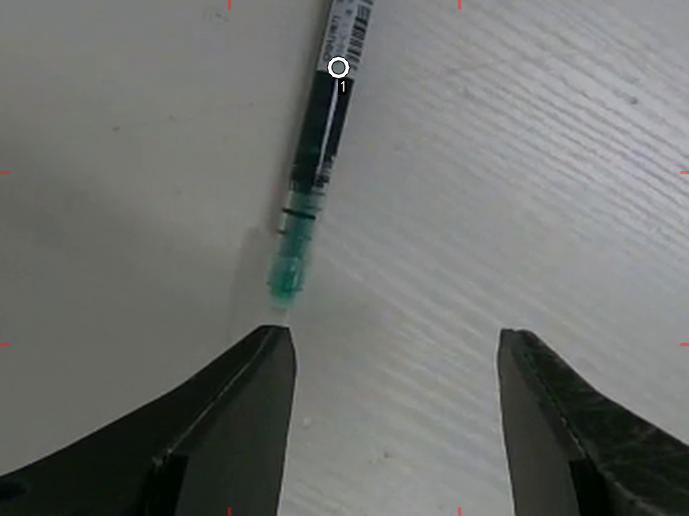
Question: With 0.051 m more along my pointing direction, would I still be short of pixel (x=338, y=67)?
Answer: Yes.

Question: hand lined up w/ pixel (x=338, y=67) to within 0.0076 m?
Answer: No.

